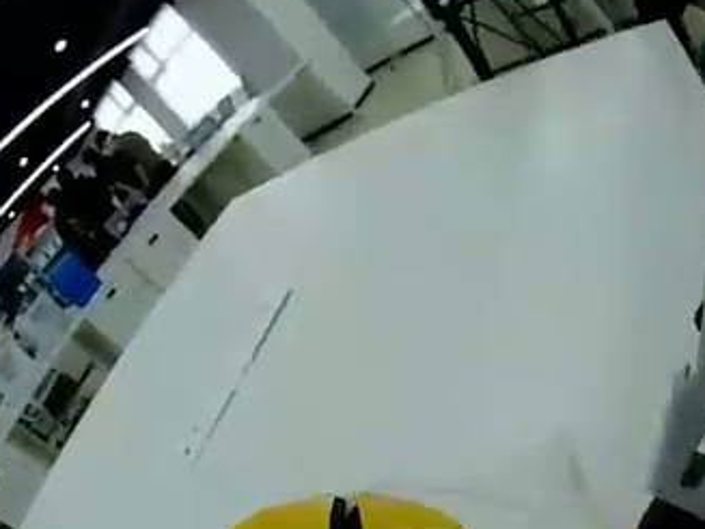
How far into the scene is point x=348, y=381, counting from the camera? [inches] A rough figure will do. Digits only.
18
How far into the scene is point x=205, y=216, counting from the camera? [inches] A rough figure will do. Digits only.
137
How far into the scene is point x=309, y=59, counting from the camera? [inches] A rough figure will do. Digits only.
160
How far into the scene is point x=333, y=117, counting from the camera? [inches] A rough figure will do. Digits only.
171
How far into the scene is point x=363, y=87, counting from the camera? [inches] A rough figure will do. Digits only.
175
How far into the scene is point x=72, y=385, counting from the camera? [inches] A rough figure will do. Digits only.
129
